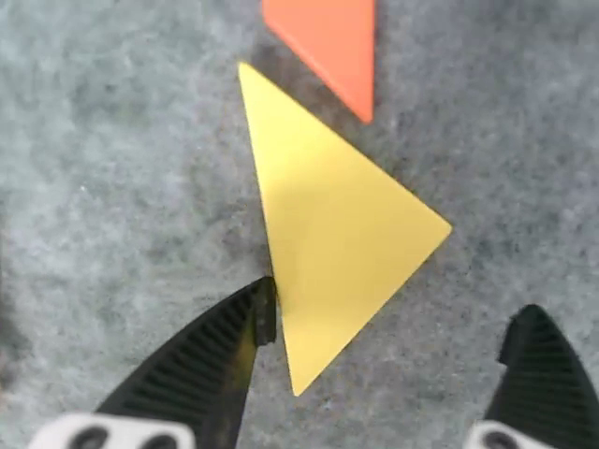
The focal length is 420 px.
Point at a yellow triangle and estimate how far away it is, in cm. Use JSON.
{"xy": [342, 208], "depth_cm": 11.0}
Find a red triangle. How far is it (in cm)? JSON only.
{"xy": [329, 33], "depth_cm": 10.0}
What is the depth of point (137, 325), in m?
0.13
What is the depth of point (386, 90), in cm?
11.0
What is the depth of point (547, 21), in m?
0.11
